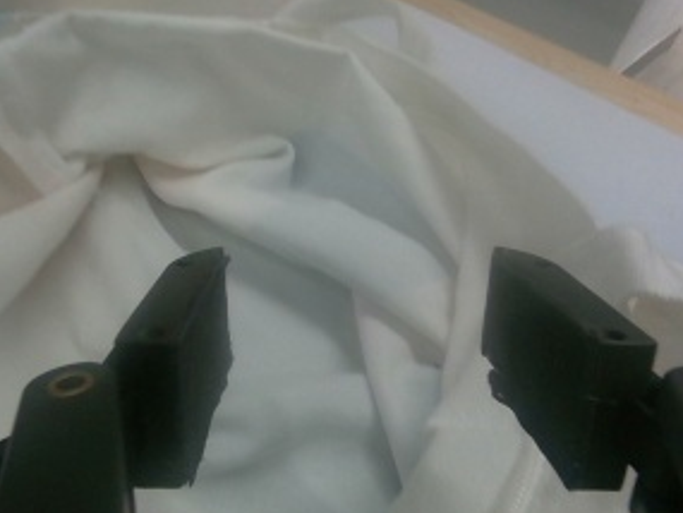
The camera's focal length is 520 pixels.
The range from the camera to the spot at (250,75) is 213 millimetres.
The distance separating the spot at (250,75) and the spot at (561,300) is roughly 171 millimetres.
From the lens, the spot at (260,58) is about 208 millimetres away.
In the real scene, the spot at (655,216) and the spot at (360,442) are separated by 218 millimetres, point to point.
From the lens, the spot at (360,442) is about 168 millimetres away.
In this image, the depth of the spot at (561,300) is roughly 81 millimetres.
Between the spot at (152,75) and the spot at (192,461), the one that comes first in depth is the spot at (192,461).
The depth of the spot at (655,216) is 289 millimetres.
